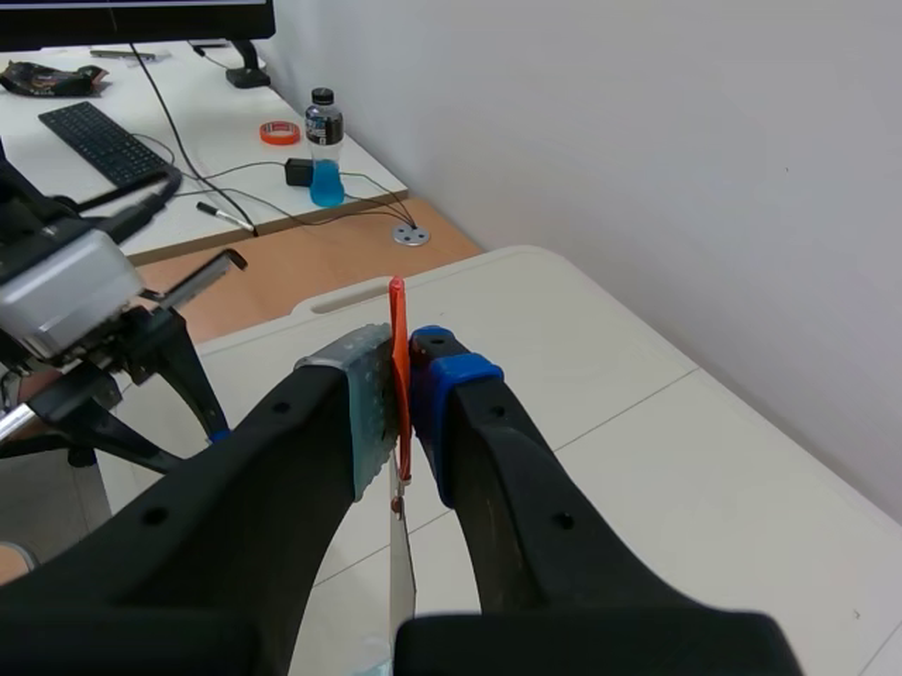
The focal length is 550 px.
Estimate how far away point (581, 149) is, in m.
0.781
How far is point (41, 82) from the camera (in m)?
1.315
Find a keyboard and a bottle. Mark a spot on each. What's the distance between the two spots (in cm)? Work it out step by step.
Keyboard: at (89, 133), depth ≈ 118.5 cm
Bottle: at (324, 126), depth ≈ 99.6 cm
Difference in the image plane ≈ 56.5 cm
Depth difference = 118.5 − 99.6 = 18.9 cm
Total distance = √(difference in the image plane² + depth difference²) = √(56.5² + 18.9²) = 59.6 cm
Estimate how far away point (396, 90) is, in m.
1.114
